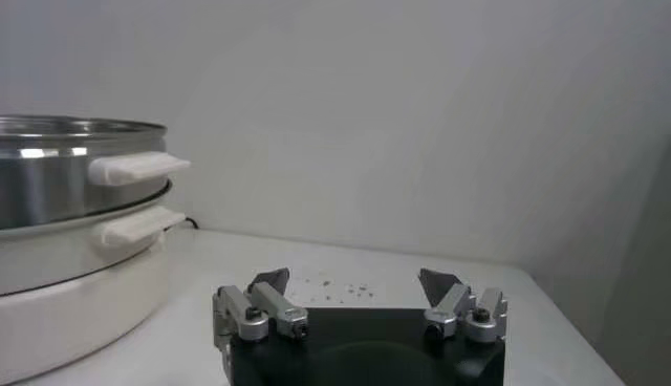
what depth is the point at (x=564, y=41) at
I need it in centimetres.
53.3 centimetres
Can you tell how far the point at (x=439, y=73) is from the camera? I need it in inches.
22.5 inches
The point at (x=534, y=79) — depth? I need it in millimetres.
551 millimetres
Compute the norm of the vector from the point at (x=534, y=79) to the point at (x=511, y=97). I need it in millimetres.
42 millimetres
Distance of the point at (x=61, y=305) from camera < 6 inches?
No
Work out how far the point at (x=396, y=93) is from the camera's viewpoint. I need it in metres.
0.591 metres
